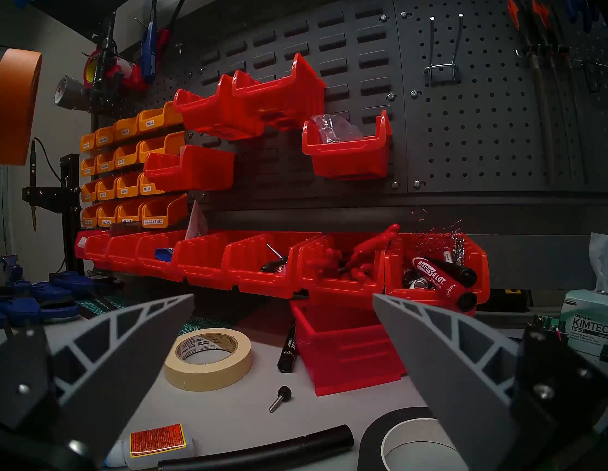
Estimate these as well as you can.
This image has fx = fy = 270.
### How far is the spot at pixel column 431, row 38 from me, looking through this camera?
(A) 24.7 inches
(B) 14.8 inches
B

### Report the point-to-point distance between the spot at pixel column 431, row 38 and the spot at pixel column 199, row 314.
(A) 12.5 inches
(B) 24.9 inches
B

### the depth at the spot at pixel column 199, row 314?
(A) 19.8 inches
(B) 13.2 inches
(C) 5.9 inches
(D) 8.8 inches
A

